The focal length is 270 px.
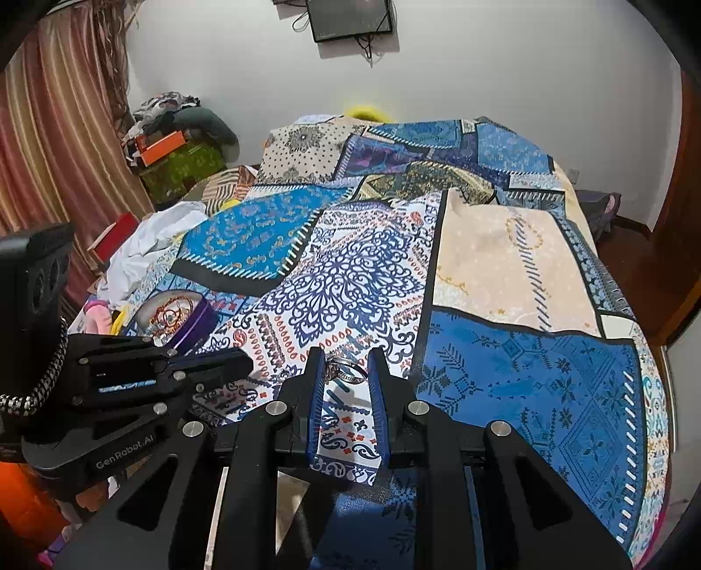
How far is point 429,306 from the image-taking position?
19.0 cm

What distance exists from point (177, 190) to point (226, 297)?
5.055 feet

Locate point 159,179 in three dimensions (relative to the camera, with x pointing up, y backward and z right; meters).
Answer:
(0.709, -1.332, -1.161)

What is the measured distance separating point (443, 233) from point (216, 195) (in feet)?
3.512

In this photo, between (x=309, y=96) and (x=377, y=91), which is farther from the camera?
(x=309, y=96)

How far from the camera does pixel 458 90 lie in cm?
99.7

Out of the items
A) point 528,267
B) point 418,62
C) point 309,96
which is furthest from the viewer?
point 309,96

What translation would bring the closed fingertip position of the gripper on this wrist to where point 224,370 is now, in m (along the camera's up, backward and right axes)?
(-0.010, -0.012, -0.069)

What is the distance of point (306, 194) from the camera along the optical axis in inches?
18.12

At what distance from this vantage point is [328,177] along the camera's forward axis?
587 millimetres

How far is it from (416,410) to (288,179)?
630 mm

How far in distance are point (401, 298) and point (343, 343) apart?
0.184ft

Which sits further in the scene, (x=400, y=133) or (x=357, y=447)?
(x=400, y=133)

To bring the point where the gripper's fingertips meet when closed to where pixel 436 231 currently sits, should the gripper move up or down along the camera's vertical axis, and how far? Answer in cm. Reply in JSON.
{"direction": "up", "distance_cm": 9.5}

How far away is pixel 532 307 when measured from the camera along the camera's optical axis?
18.6 centimetres

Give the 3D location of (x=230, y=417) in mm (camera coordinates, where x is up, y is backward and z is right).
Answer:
(-79, -146, -70)

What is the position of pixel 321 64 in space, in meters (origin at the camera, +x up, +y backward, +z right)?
(1.206, -1.072, -0.107)

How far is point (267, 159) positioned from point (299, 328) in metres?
0.611

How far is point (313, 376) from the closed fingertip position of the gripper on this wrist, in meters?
0.035

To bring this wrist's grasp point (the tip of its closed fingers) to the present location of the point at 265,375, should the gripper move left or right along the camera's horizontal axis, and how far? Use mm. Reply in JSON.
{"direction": "left", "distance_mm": 54}

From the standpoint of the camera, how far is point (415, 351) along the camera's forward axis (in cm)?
16.6

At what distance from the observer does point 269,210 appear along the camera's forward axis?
409 mm

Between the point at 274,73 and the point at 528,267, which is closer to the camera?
the point at 528,267

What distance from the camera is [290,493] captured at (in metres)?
0.098

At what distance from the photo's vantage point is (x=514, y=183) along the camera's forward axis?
44.1 cm

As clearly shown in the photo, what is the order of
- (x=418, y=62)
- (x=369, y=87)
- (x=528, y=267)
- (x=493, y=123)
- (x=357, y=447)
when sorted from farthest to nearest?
(x=369, y=87) > (x=418, y=62) > (x=493, y=123) > (x=528, y=267) > (x=357, y=447)

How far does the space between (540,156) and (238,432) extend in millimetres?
767
